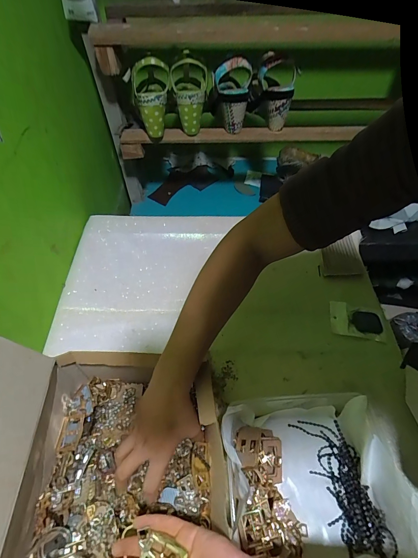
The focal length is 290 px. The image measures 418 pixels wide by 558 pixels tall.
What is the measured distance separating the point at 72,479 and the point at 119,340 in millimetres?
201

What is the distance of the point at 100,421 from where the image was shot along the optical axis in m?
0.421

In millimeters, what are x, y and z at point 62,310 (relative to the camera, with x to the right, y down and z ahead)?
(-265, 57, 528)

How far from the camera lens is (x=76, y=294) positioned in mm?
545

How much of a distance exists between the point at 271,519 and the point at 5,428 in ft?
1.020

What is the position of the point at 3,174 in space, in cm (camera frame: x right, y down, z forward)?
(-30.3, -15.5, 43.1)

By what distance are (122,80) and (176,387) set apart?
584mm

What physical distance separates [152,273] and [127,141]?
32.7 cm

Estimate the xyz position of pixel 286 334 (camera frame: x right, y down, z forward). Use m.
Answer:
(0.137, 0.098, 0.517)

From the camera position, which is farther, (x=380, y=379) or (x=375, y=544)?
(x=380, y=379)

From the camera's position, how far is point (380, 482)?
361 mm

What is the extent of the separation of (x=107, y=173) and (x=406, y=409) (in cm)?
88.5

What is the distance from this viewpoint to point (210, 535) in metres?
0.269

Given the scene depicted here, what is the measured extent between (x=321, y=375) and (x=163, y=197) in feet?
2.235

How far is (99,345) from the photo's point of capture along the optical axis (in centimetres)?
49.9

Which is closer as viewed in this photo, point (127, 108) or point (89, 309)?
point (89, 309)

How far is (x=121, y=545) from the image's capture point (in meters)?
0.272

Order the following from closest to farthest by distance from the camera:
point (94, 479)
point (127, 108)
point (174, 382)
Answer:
point (174, 382), point (94, 479), point (127, 108)

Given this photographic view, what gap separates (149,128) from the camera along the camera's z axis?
63.1cm

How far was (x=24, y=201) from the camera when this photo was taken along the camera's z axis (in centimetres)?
49.4

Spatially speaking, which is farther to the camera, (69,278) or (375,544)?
(69,278)

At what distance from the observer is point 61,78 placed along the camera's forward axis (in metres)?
0.533

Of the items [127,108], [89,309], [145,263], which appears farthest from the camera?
[127,108]
